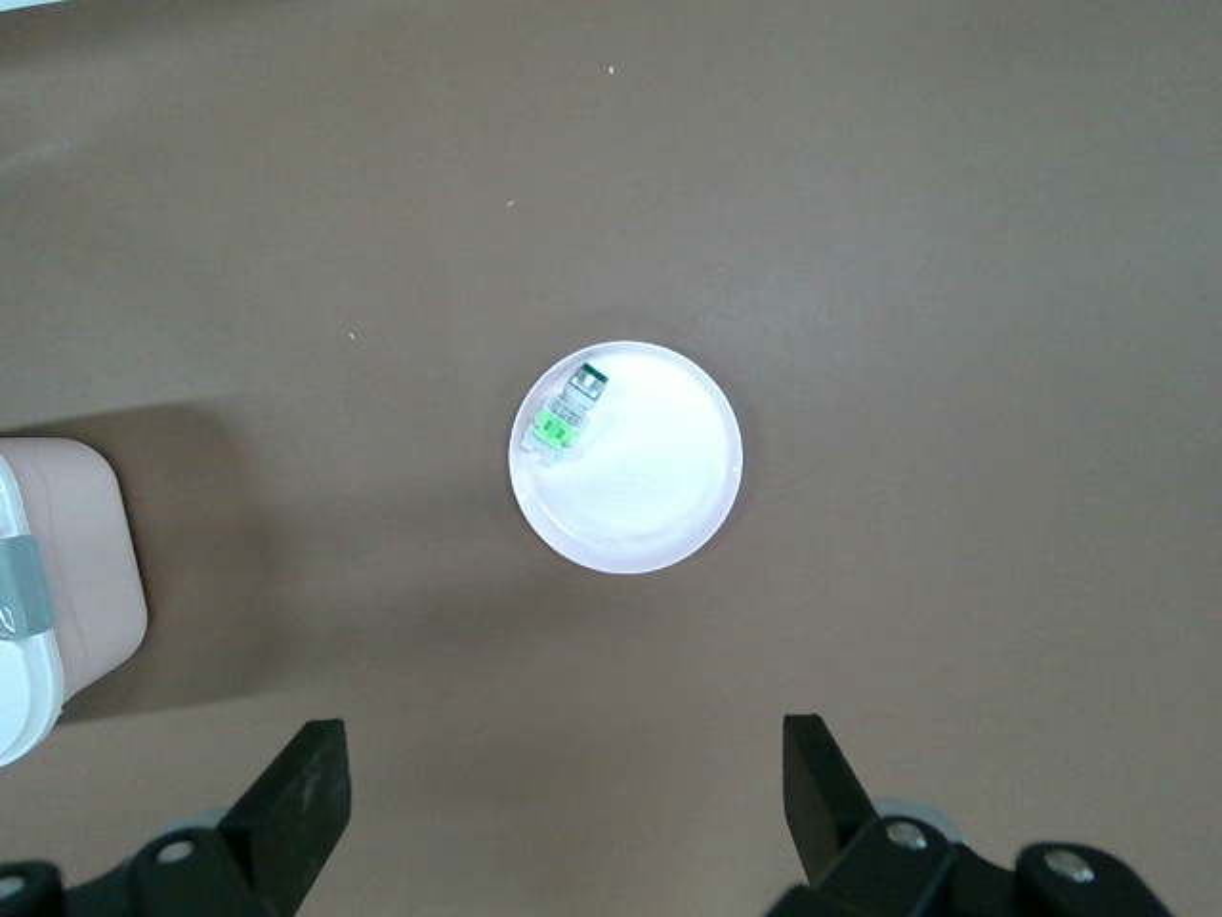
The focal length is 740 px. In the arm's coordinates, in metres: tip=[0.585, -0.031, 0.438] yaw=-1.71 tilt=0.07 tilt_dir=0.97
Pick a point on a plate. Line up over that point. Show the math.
Plate: at (642, 488)
Going straight down, the gripper lands at: (630, 488)
Offset right in the image ≈ 0.009 m
Offset up in the image ≈ 0.000 m
Image right, in the arm's axes = (cos(yaw), sin(yaw)) = (cos(-1.71), sin(-1.71)) = (-0.139, -0.990)
Image up, in the arm's axes = (-sin(yaw), cos(yaw)) = (0.990, -0.139)
Move = offset right · image right + offset up · image up = 0.009 · (-0.139, -0.990) + 0.000 · (0.990, -0.139) = (-0.001, -0.009) m
New position = tip + move = (0.585, -0.031) + (-0.001, -0.009) = (0.584, -0.040) m
Distance to move = √((-0.001)² + (-0.009)²) = 0.009 m
Lined up before moving (within 0.02 m)? 0.009 < 0.02, so yes
